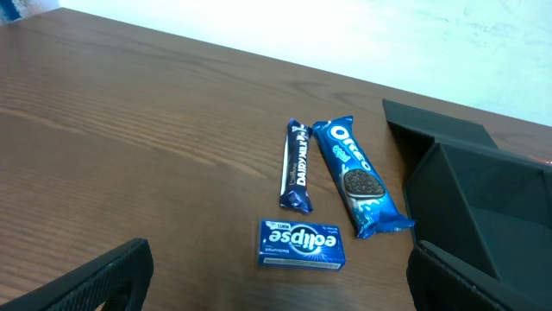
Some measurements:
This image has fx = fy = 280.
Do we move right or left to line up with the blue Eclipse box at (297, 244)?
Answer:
Right.
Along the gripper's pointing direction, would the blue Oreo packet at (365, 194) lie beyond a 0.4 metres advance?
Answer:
No.
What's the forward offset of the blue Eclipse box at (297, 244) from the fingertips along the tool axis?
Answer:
11.5 centimetres.
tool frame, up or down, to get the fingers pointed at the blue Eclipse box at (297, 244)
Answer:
Down.
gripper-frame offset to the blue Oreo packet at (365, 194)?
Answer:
Right 8.9 centimetres; down 8.9 centimetres; forward 16.8 centimetres.
